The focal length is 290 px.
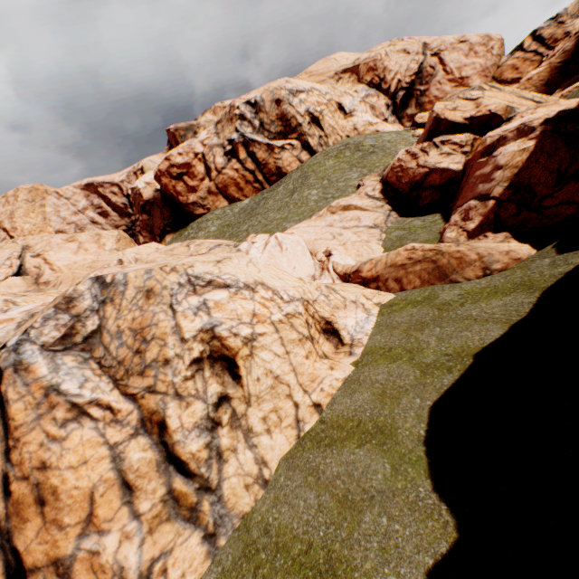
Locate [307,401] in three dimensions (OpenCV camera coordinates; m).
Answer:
(0.56, 3.56, 9.23)

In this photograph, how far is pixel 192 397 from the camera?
303 inches

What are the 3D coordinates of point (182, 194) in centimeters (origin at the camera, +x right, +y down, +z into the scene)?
(-1797, -1585, 4853)

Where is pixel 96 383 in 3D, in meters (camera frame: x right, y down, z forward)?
(-5.43, 2.63, 8.14)

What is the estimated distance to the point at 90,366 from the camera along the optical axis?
8.60 m

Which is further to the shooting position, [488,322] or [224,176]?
[224,176]

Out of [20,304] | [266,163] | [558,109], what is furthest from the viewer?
[266,163]

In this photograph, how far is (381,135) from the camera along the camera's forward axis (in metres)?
45.5

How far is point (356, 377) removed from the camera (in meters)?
9.73

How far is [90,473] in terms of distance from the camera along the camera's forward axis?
685cm

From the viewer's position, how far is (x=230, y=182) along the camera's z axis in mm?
45906

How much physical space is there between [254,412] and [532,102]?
29.4 meters

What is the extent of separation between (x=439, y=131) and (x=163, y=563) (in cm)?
2720

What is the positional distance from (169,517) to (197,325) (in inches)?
185

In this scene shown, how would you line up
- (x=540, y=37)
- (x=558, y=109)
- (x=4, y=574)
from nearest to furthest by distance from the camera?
(x=4, y=574) < (x=558, y=109) < (x=540, y=37)

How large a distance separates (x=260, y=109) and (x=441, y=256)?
1748 inches

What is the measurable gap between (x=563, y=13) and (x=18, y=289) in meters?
96.1

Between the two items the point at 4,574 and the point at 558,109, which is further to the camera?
the point at 558,109

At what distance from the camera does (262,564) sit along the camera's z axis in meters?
6.33

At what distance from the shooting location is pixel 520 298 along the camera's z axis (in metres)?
9.05

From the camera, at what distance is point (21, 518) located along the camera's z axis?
689 cm

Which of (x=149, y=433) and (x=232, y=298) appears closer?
(x=149, y=433)

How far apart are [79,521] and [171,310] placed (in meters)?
5.27
